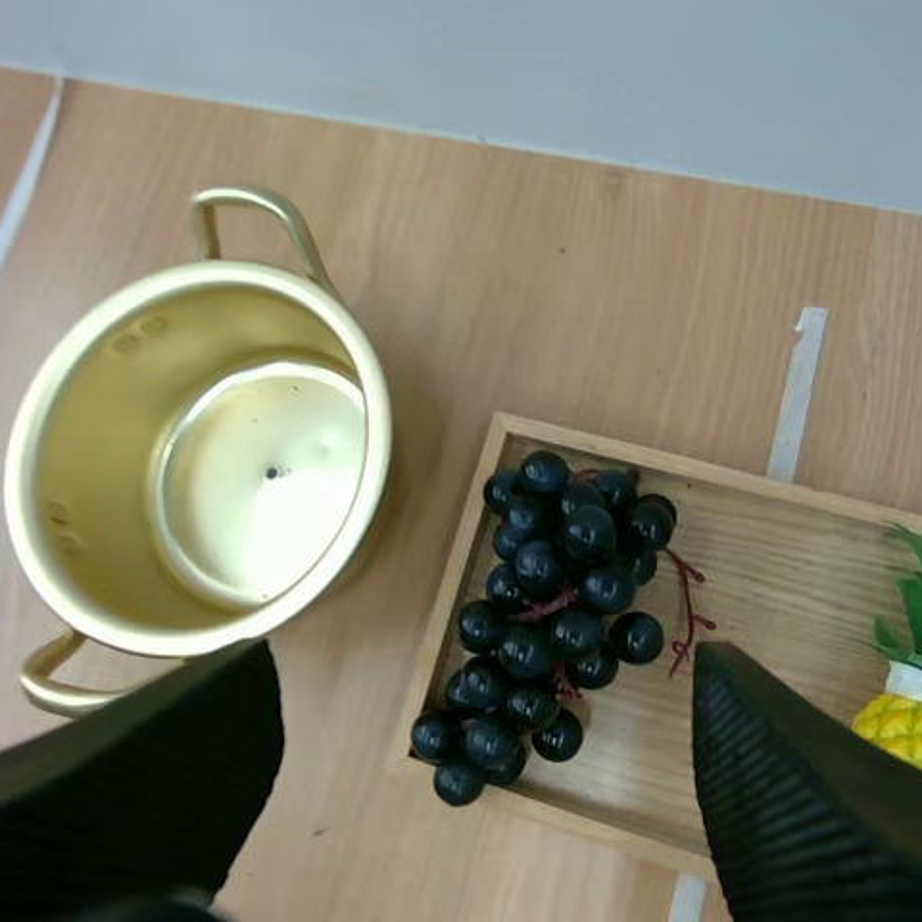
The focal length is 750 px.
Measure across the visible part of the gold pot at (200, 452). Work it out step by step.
Real size ≈ 16.5 cm
Opposite edges: (8, 525), (369, 344)
Size in pixels = √((369 − 8)² + (525 − 344)²) = 404 px
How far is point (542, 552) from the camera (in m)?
0.285
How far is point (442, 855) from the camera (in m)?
0.321
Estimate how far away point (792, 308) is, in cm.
35.7
